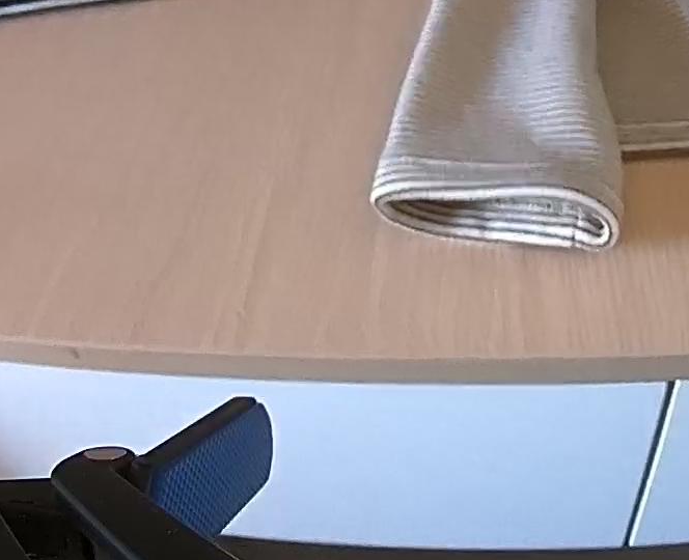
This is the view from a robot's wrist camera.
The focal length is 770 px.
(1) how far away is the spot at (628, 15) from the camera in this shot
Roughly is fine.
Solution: 32 cm.
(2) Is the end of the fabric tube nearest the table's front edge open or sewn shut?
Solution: It is open, showing the striped inside.
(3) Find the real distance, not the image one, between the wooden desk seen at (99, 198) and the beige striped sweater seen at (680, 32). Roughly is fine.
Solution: 26 cm.
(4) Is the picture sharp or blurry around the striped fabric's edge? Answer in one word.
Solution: Sharp
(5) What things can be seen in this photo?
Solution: A striped piece of clothing, a wooden tabletop, a black and blue gripper, and pale panels below the tabletop are in view.
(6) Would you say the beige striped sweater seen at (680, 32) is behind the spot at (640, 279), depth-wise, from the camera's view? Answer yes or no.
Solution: Yes.
